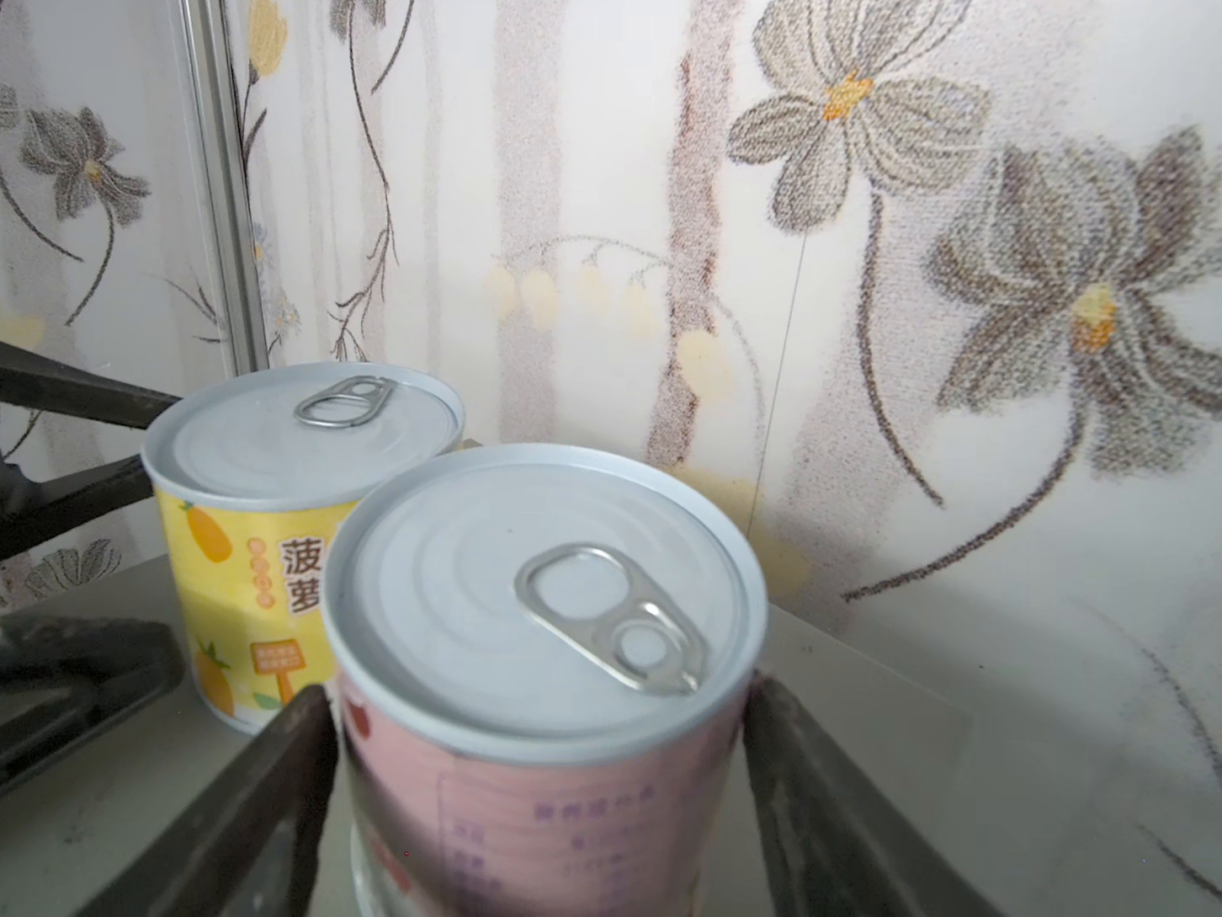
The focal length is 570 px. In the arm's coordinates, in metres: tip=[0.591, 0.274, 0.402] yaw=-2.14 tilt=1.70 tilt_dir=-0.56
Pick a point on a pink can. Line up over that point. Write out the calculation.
Pink can: at (541, 606)
Spot straight below the gripper: (532, 717)
Gap right in the image ≈ 0.001 m
Gap up in the image ≈ 0.003 m
Image right, in the arm's axes = (cos(yaw), sin(yaw)) = (cos(-2.14), sin(-2.14)) = (-0.539, -0.842)
Image up, in the arm's axes = (-sin(yaw), cos(yaw)) = (0.842, -0.539)
Move = gap right × image right + gap up × image up = 0.001 × (-0.539, -0.842) + 0.003 × (0.842, -0.539) = (0.002, -0.002) m
Target = tip + move = (0.591, 0.274) + (0.002, -0.002) = (0.593, 0.272) m
Length of the move = √(0.002² + (-0.002)²) = 0.003 m
Lined up already (within 0.02 m)? 0.003 < 0.02, so yes
